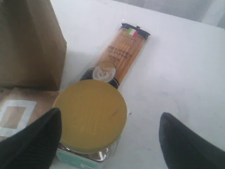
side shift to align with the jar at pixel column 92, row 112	left 2.3 centimeters
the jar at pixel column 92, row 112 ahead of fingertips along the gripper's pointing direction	7.9 centimeters
